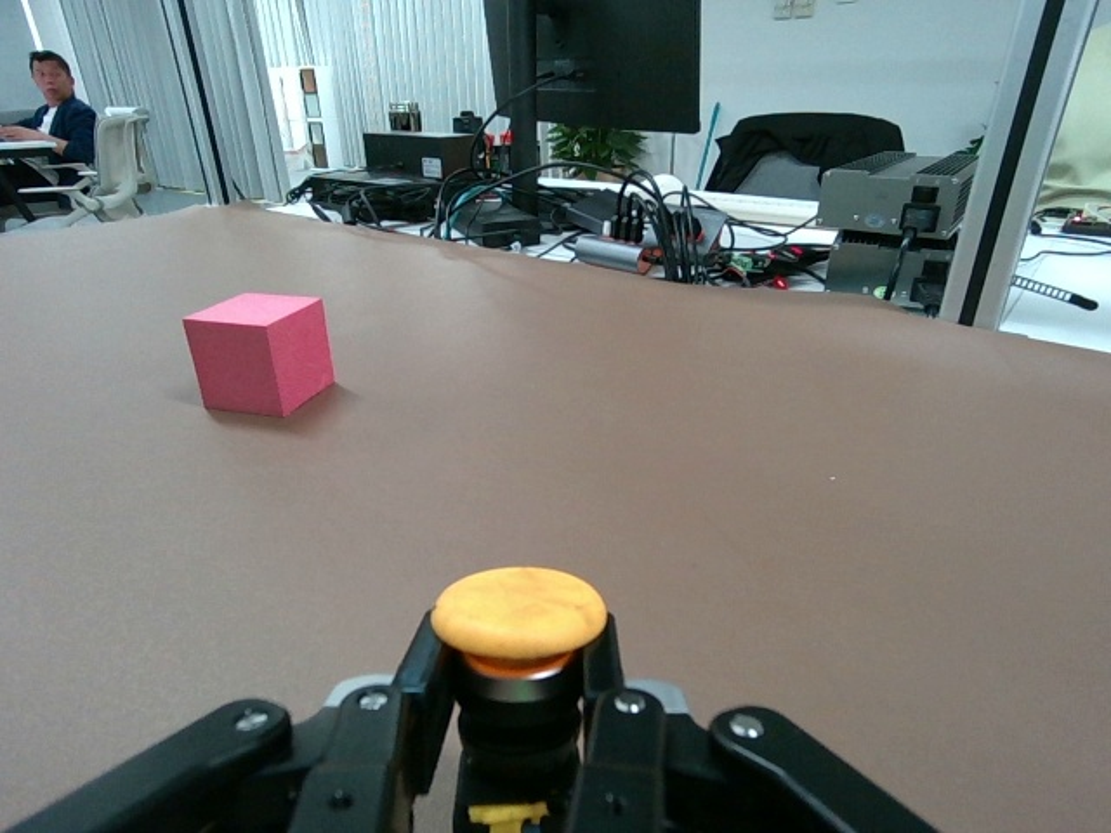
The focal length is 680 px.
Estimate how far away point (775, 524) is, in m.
0.308
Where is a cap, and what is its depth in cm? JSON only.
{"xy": [519, 613], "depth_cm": 14.7}
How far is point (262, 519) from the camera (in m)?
0.315
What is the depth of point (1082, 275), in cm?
74.7
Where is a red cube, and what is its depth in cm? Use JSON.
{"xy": [259, 353], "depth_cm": 39.2}
